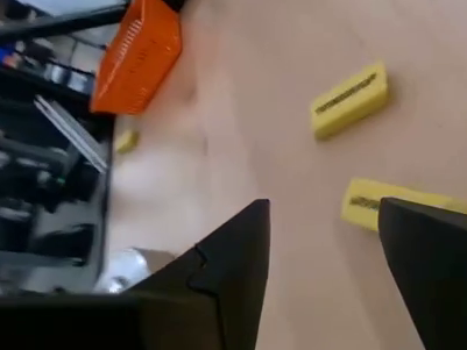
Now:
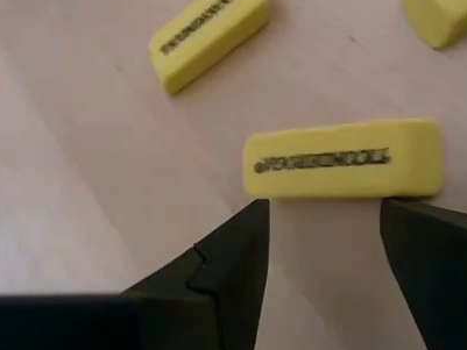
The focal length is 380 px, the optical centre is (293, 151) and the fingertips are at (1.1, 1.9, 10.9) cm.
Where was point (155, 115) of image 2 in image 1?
[305, 153]
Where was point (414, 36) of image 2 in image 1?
out of view
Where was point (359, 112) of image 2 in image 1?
[428, 182]
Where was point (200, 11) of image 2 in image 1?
[345, 89]
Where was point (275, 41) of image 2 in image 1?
[389, 118]
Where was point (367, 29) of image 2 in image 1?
[451, 122]
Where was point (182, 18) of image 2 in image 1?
[333, 91]
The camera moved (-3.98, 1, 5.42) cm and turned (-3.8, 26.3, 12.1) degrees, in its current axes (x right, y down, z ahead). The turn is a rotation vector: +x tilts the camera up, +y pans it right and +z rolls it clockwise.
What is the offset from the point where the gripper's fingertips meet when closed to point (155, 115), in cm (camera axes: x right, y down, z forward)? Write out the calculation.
Same point in image 1: (305, 153)
Lens distortion: small
With the camera's turn undone = (305, 153) rotated by (3.8, -26.3, -12.1) degrees = (118, 144)
Shift in x = 118 - 155 = -37 px
Pixels from centre = 118 - 293 = -175 px
Depth = (focal length · move right - pixels from centre · move ahead) / shift = (380 · (-3.98) - (-175) · 5.42) / (-37) = (-1512.4 - (-948.5)) / (-37) = -563.9 / (-37) = 15.2 cm
Right of the camera = (x - centre x) · depth / focal length = (155 - 293) · 15.2 / 380 = -5.5 cm
Down from the camera = (y - centre y) · depth / focal length = (115 - 151) · 15.2 / 380 = -1.4 cm
From the fingertips = (right, down, depth) - fingertips = (-5.5, -1.4, 15.2) - (1.1, 1.9, 10.9) = (-6.6, -3.3, 4.3) cm
Between the fingers? no
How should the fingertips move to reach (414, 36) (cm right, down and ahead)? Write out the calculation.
Same point in image 1: out of view, so can't triangulate
Estimated depth ≈ 11.3 cm
Right of the camera = (x - centre x) · depth / focal length = (414 - 293) · 11.3 / 380 = 3.6 cm
Down from the camera = (y - centre y) · depth / focal length = (36 - 151) · 11.3 / 380 = -3.4 cm
From the fingertips = (right, down, depth) - fingertips = (3.6, -3.4, 11.3) - (1.1, 1.9, 10.9) = (2.5, -5.3, 0.4) cm
Between the fingers? no
